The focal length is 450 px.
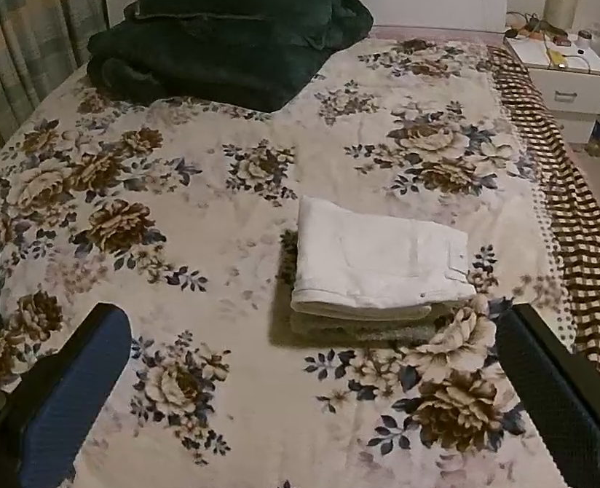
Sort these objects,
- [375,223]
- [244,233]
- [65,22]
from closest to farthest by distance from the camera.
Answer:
[375,223] → [244,233] → [65,22]

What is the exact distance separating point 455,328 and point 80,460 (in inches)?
26.22

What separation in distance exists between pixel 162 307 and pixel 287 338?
0.784 feet

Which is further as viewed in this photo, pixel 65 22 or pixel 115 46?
pixel 65 22

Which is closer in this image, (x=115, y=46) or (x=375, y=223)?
(x=375, y=223)

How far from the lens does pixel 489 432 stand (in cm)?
60.0

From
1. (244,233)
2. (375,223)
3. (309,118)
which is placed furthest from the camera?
(309,118)

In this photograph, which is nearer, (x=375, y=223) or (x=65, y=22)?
(x=375, y=223)

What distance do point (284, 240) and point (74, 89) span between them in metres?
1.000

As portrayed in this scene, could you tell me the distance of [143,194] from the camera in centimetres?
96.8

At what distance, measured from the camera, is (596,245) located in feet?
2.529

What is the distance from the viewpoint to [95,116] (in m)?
1.186

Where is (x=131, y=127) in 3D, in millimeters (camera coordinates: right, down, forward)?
(-476, -314, 1138)

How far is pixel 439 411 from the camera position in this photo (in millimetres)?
635

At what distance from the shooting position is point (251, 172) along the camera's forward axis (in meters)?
1.006

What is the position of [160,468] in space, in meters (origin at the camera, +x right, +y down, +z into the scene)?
(-0.213, 0.357, 0.599)

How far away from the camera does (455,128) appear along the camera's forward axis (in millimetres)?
1076

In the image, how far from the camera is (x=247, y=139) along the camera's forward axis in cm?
108.1

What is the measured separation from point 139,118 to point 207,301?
659mm

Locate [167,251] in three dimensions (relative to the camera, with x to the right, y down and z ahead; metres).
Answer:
(-0.266, 0.020, 0.864)

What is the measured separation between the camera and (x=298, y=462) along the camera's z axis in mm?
607

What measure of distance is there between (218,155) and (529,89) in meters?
0.971

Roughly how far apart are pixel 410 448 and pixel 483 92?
40.33 inches
